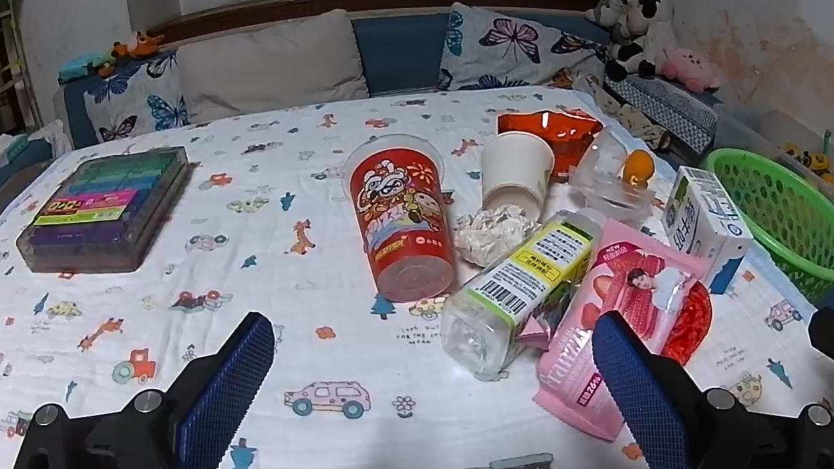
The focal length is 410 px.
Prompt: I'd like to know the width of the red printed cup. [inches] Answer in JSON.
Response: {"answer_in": 2.6}

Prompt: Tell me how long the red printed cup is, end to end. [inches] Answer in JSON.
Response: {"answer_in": 5.3}

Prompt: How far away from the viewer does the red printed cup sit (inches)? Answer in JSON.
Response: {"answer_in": 12.2}

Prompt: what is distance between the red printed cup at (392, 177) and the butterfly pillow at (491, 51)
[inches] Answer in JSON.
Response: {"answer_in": 43.2}

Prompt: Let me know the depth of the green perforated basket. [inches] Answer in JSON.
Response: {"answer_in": 18.4}

